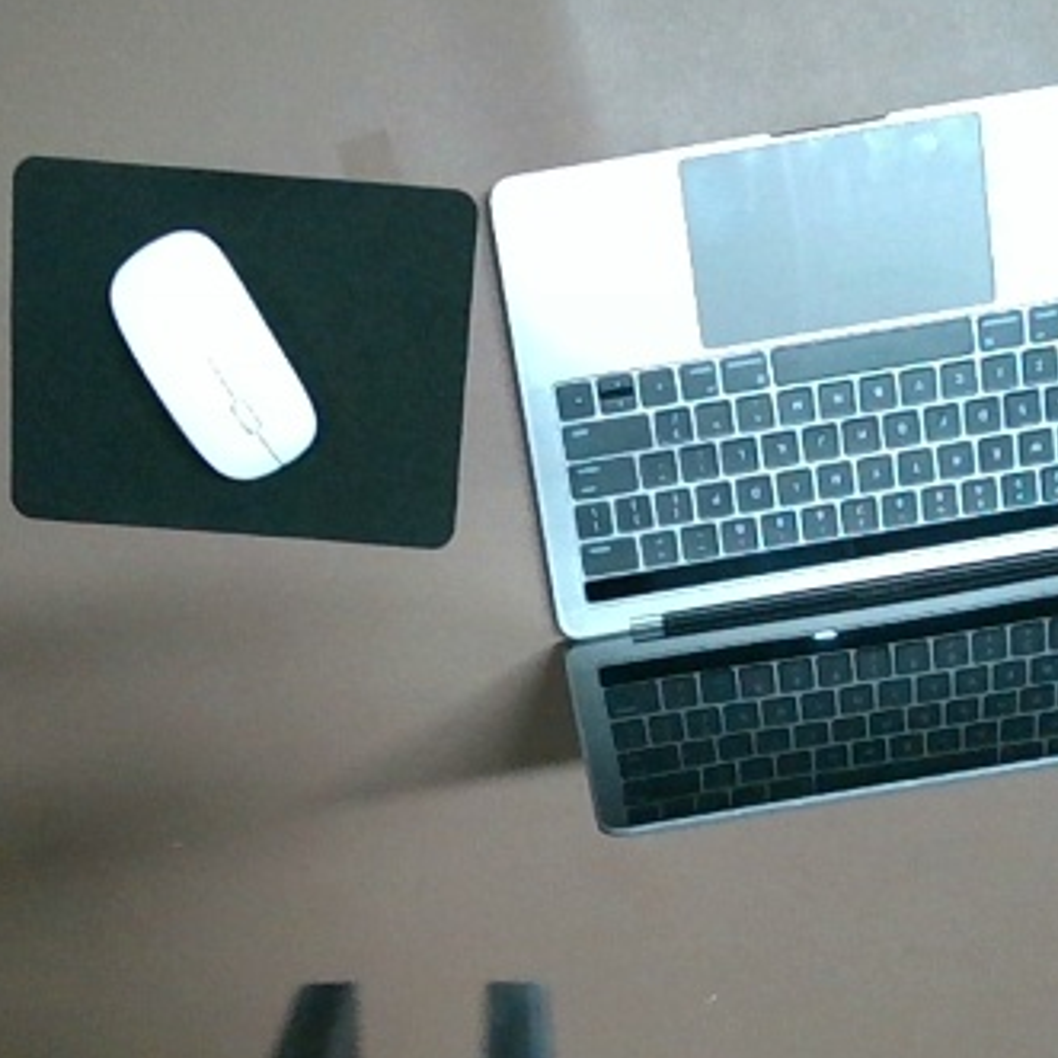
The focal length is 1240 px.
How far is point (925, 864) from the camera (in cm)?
61.3
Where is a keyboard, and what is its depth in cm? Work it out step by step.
Location: (883, 439)
Edges: (847, 337), (881, 545)
Apparent size = √((881 - 847)² + (545 - 337)²) = 211 px
True size ≈ 9.7 cm
Distance from the camera = focal length · true size / apparent size = 1240 · 9.7 / 211 = 57.0 cm
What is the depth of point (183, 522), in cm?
57.5
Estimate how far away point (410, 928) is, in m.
0.62
